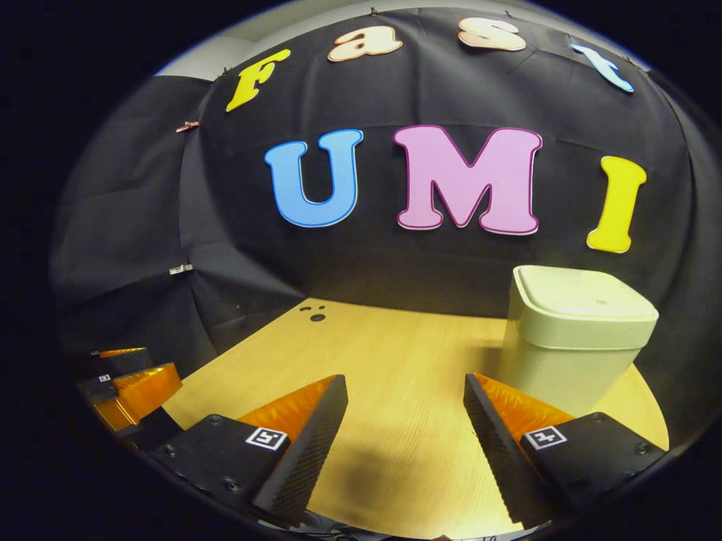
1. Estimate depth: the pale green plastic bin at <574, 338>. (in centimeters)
17.6 cm.
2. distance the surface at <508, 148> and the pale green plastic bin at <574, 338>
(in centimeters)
48.4 cm.
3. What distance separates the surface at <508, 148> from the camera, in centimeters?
41.1 cm.
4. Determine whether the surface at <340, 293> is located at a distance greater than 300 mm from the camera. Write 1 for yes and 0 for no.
1
